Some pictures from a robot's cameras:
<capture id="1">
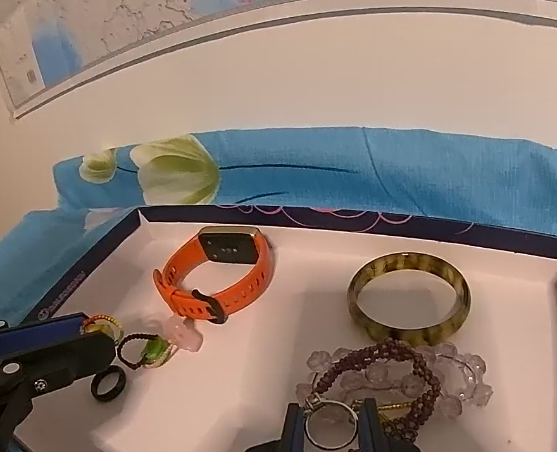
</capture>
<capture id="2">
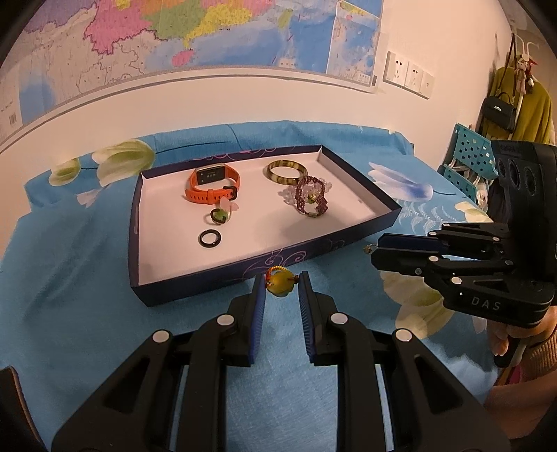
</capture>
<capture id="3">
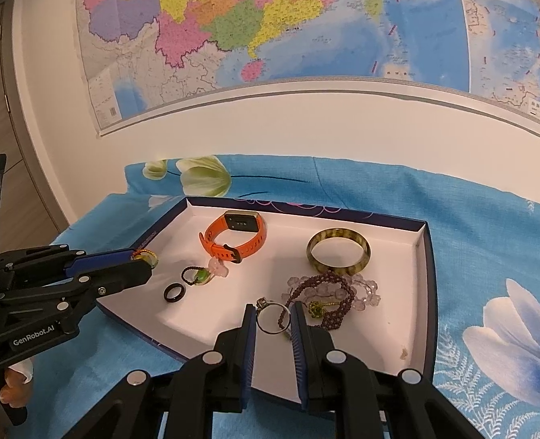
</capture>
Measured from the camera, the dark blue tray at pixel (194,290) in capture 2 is 15.8 centimetres away.
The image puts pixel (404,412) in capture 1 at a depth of 12.7 centimetres.
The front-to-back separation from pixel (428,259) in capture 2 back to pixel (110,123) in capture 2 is 13.4 centimetres.
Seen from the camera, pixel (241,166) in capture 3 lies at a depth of 37.8 centimetres.
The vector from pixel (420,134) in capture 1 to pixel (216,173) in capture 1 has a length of 18.7 centimetres.
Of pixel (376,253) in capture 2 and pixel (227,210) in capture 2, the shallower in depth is pixel (376,253) in capture 2.
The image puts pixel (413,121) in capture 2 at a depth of 53.5 centimetres.
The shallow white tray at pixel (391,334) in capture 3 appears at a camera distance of 15.3 centimetres.
